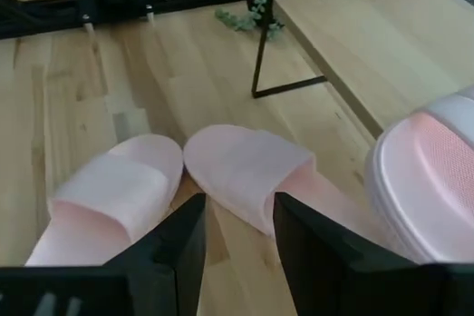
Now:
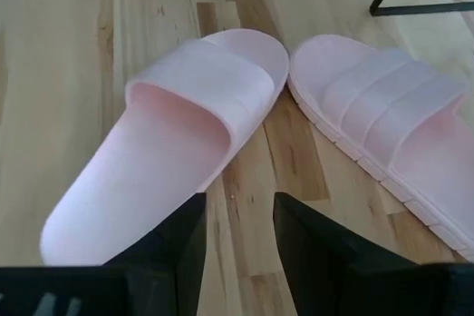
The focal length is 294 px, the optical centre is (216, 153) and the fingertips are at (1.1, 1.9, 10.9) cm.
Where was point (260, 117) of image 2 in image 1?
[161, 205]
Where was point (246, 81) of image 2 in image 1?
[140, 183]
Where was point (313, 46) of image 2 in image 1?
[201, 137]
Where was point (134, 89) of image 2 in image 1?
[54, 205]
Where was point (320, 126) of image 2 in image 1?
[215, 198]
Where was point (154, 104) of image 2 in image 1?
[72, 214]
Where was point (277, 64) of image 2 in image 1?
[172, 160]
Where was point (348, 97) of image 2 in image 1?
[223, 176]
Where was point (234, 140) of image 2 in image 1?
[131, 233]
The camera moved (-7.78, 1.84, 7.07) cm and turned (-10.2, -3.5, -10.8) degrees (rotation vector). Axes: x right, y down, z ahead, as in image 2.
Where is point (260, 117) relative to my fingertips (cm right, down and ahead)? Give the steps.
Match in image 1: (161, 205)
Lens distortion: small
With the camera's turn undone = (161, 205) rotated by (10.2, 3.5, 10.8) degrees = (176, 143)
Disparity in x = 176 − 260 = -84 px
Pixels from centre = 176 − 216 = -40 px
Depth = (focal length × move right − pixels from centre × move ahead) ÷ disparity = (294 × (-7.78) − (-40) × 7.07) ÷ (-84) = (-2287.32 − (-282.8)) ÷ (-84) = -2004.52 ÷ (-84) = 23.9 cm
Right of the camera = (x − centre x) × depth ÷ focal length = (260 − 216) × 23.9 ÷ 294 = 3.6 cm
Down from the camera = (y − centre y) × depth ÷ focal length = (117 − 153) × 23.9 ÷ 294 = -2.9 cm
From the fingertips = (right, down, depth) − fingertips = (3.6, -2.9, 23.9) − (1.1, 1.9, 10.9) = (2.5, -4.8, 13.0) cm
Would the fingertips close on that exact spot? no
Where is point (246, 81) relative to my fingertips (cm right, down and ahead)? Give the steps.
Match in image 1: (140, 183)
Lens distortion: small
With the camera's turn undone = (140, 183) rotated by (10.2, 3.5, 10.8) degrees = (159, 118)
Disparity in x = 159 − 246 = -87 px
Pixels from centre = 159 − 216 = -57 px
Depth = (focal length × move right − pixels from centre × move ahead) ÷ disparity = (294 × (-7.78) − (-57) × 7.07) ÷ (-87) = (-2287.32 − (-402.99)) ÷ (-87) = -1884.33 ÷ (-87) = 21.7 cm
Right of the camera = (x − centre x) × depth ÷ focal length = (246 − 216) × 21.7 ÷ 294 = 2.2 cm
Down from the camera = (y − centre y) × depth ÷ focal length = (81 − 153) × 21.7 ÷ 294 = -5.3 cm
From the fingertips = (right, down, depth) − fingertips = (2.2, -5.3, 21.7) − (1.1, 1.9, 10.9) = (1.1, -7.2, 10.8) cm
Would the fingertips close on that exact spot? no
